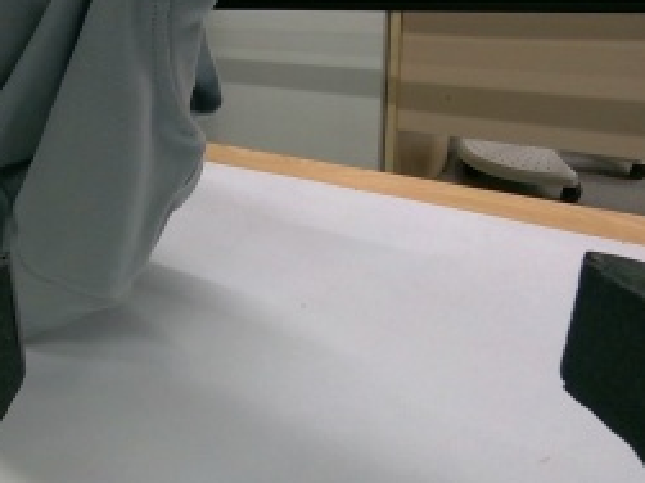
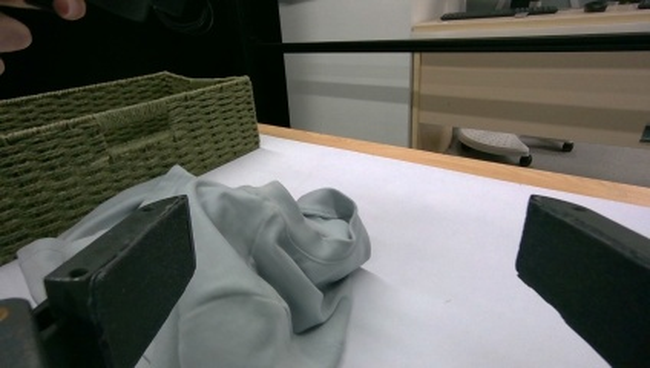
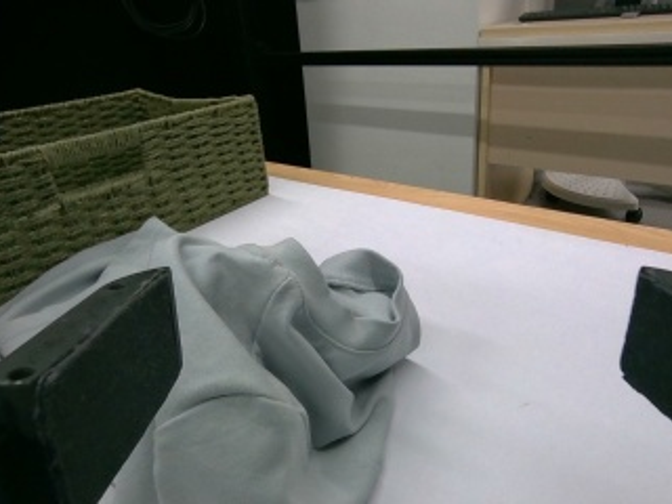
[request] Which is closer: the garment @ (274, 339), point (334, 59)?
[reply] The garment @ (274, 339)
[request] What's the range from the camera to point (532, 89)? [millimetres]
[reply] ~1298 millimeters
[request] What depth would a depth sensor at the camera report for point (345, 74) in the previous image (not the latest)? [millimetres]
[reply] ~1539 millimeters
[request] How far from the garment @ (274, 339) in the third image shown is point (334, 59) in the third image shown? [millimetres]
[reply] ~1265 millimeters
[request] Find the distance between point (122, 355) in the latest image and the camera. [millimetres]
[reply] ~72 millimeters
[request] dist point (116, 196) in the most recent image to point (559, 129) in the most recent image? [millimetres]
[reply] ~1267 millimeters
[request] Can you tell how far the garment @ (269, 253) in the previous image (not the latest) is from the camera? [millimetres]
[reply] ~202 millimeters
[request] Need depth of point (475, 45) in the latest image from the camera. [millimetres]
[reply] ~1297 millimeters
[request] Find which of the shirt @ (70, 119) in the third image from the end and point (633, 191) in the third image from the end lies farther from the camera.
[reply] Point (633, 191) in the third image from the end
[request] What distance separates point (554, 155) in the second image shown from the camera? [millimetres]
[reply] ~1789 millimeters
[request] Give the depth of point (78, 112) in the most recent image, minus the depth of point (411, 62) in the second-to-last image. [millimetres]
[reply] -758 millimeters
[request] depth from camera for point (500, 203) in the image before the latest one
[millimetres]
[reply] ~358 millimeters
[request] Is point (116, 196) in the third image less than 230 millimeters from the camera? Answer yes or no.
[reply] No
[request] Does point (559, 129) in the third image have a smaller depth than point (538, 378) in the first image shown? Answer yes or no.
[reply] No
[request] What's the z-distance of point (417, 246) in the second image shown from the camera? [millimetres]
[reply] ~305 millimeters
